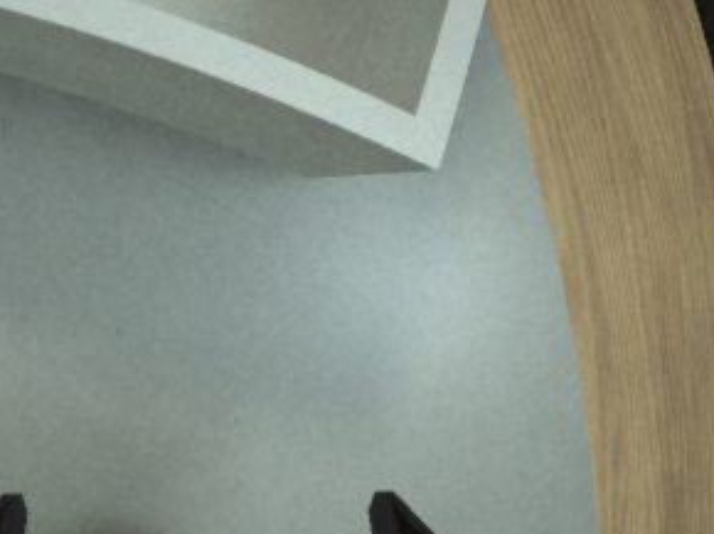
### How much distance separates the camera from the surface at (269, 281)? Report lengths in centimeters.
roughly 19.0 centimetres

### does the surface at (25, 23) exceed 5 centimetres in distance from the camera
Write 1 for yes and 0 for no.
1

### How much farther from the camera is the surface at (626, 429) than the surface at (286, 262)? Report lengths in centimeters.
roughly 6.4 centimetres

